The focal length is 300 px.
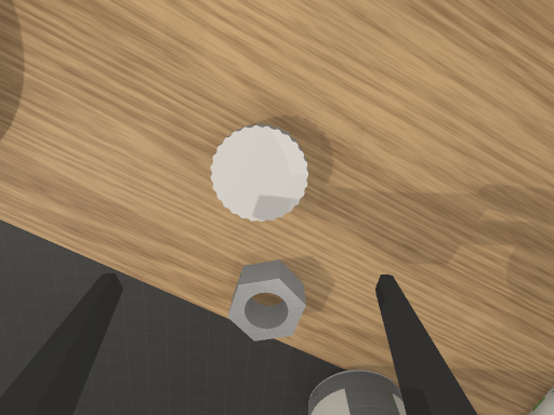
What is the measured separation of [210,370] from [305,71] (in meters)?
0.199

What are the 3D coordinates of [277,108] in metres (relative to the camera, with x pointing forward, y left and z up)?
(0.148, 0.000, 0.049)

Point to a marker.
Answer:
(544, 404)

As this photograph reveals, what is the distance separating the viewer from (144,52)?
0.141m

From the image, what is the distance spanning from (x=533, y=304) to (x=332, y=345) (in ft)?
0.414

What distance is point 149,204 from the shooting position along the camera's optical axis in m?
0.166

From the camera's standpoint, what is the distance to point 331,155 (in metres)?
0.155

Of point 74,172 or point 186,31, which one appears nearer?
point 186,31

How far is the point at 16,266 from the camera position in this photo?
0.599ft

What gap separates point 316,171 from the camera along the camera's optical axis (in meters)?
0.158

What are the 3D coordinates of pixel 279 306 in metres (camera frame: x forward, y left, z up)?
(0.183, -0.002, -0.061)

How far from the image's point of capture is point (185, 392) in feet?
0.704

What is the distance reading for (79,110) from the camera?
5.93 inches

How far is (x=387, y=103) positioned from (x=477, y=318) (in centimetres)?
14.7

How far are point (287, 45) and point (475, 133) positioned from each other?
0.104 meters

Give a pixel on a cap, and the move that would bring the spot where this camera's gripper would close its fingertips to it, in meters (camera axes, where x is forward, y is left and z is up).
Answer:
(260, 172), offset (0.039, -0.002, 0.043)

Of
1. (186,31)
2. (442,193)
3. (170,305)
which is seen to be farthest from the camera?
(170,305)

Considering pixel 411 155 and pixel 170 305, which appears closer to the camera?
pixel 411 155

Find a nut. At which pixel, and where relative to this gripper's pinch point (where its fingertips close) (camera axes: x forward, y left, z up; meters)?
(262, 315), offset (0.074, -0.001, -0.039)

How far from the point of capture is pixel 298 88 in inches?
5.70
